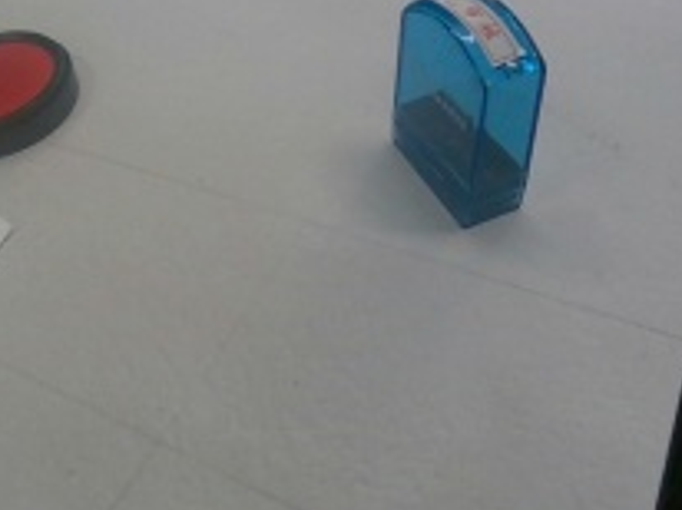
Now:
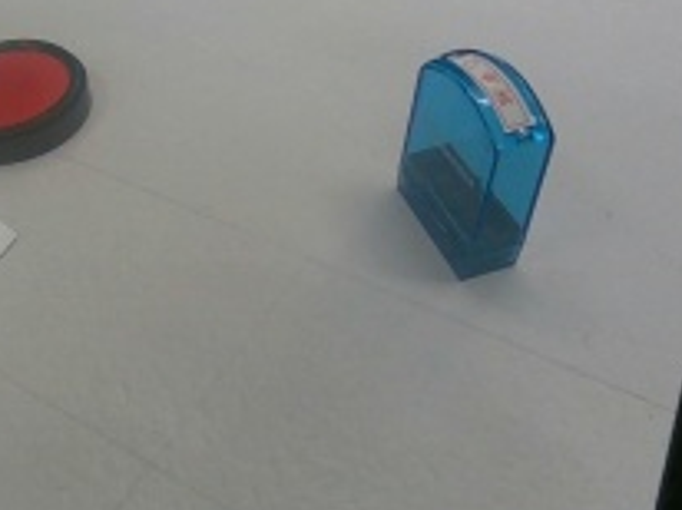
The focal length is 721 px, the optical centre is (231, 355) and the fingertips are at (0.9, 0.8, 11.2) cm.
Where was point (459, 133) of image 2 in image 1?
[448, 75]
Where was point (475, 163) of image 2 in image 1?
[466, 105]
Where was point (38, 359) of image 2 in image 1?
[40, 346]
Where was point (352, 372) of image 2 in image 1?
[358, 332]
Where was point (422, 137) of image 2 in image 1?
[411, 85]
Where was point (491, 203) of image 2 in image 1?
[487, 145]
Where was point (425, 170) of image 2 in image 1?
[418, 120]
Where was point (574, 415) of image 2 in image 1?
[590, 356]
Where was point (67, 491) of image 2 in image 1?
[76, 475]
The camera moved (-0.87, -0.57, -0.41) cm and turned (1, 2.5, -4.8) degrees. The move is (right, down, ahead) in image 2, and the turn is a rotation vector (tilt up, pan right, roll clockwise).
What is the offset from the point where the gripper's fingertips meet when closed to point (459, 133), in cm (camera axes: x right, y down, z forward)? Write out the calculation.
Match in image 1: (448, 75)
Lens distortion: small
Without the rotation = (448, 75) rotated by (-1, -2.5, 4.8) degrees = (434, 110)
Shift in x = 434 - 459 = -25 px
Pixels from centre = 434 - 231 = 203 px
Depth = (focal length · move right - pixels from centre · move ahead) / shift = (721 · (-0.87) - 203 · (-0.41)) / (-25) = (-627.27 - (-83.23)) / (-25) = -544.04 / (-25) = 21.8 cm
Right of the camera = (x - centre x) · depth / focal length = (459 - 231) · 21.8 / 721 = 6.9 cm
Down from the camera = (y - centre y) · depth / focal length = (133 - 355) · 21.8 / 721 = -6.7 cm
From the fingertips = (right, down, depth) - fingertips = (6.9, -6.7, 21.8) - (0.9, 0.8, 11.2) = (6.0, -7.5, 10.6) cm
Would closing now pinch that exact spot? no
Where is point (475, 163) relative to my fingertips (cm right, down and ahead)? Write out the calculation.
Match in image 1: (466, 105)
Lens distortion: small
Without the rotation = (466, 105) rotated by (-1, -2.5, 4.8) degrees = (450, 141)
Shift in x = 450 - 475 = -25 px
Pixels from centre = 450 - 231 = 219 px
Depth = (focal length · move right - pixels from centre · move ahead) / shift = (721 · (-0.87) - 219 · (-0.41)) / (-25) = (-627.27 - (-89.79)) / (-25) = -537.48 / (-25) = 21.5 cm
Right of the camera = (x - centre x) · depth / focal length = (475 - 231) · 21.5 / 721 = 7.3 cm
Down from the camera = (y - centre y) · depth / focal length = (163 - 355) · 21.5 / 721 = -5.7 cm
From the fingertips = (right, down, depth) - fingertips = (7.3, -5.7, 21.5) - (0.9, 0.8, 11.2) = (6.4, -6.5, 10.3) cm
Would closing now pinch that exact spot? no
